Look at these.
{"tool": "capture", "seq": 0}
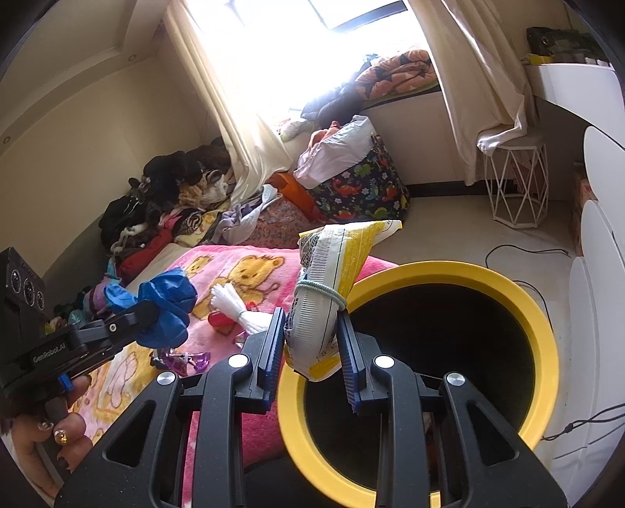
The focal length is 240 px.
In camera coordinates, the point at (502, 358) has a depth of 191 millimetres.
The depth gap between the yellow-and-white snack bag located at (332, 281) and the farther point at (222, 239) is 1476 millimetres.
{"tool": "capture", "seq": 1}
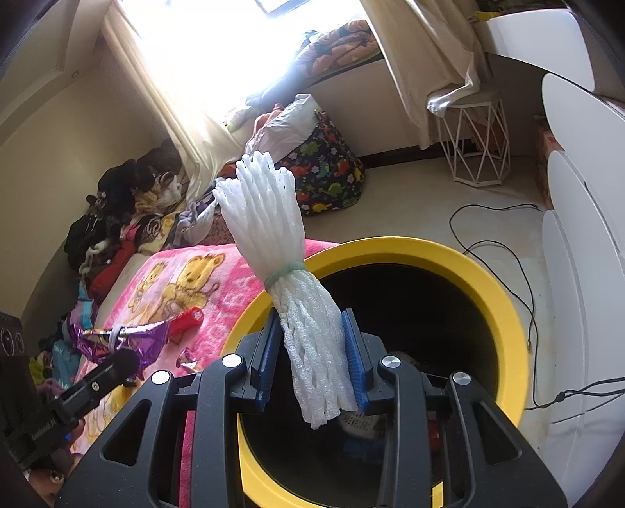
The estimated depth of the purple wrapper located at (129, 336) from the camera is 126 millimetres.
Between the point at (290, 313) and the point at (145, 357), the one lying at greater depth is the point at (145, 357).
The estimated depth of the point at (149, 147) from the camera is 2038 millimetres.
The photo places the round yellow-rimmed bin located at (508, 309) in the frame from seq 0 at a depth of 184 millimetres.
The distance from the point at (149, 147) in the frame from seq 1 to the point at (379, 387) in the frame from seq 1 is 2984 millimetres.
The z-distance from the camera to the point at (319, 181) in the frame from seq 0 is 1182 millimetres.
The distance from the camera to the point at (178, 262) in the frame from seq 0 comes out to 935 millimetres.
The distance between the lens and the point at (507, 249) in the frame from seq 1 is 634 millimetres.
